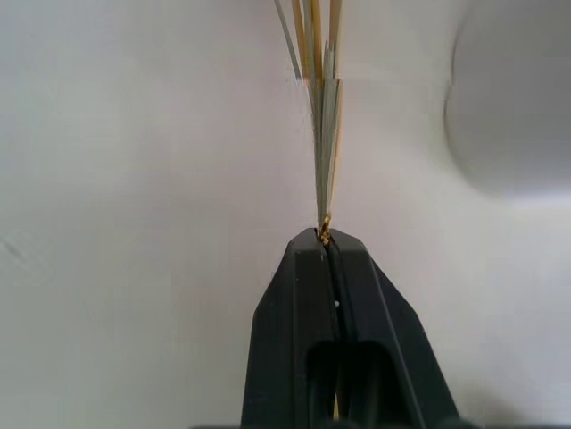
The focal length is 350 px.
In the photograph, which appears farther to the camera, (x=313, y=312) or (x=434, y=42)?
(x=434, y=42)

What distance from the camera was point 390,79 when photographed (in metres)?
0.163

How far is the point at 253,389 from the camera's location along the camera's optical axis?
5.6cm

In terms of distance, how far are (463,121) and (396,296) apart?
0.129m

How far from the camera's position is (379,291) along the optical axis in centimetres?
6.8

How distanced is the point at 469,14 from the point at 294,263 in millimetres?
154

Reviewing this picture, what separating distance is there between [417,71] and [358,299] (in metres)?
0.142

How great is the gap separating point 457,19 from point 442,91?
34 mm

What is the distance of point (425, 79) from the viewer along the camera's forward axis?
169 millimetres

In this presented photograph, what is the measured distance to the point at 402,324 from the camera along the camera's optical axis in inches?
2.48

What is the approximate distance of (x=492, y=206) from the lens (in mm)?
176

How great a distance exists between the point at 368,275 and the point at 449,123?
131 mm

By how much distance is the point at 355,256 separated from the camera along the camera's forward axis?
75mm

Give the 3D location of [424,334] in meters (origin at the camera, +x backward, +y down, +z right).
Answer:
(-0.062, 0.021, 0.025)

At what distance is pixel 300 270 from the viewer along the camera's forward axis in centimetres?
7.2

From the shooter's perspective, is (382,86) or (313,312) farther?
(382,86)

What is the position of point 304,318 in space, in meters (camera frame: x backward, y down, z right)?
(-0.063, 0.018, 0.003)

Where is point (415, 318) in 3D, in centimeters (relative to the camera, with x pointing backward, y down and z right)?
(-6.5, 1.9, 2.4)

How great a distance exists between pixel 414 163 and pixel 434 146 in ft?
0.048

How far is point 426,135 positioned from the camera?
168mm

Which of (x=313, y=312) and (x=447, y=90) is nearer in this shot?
(x=313, y=312)
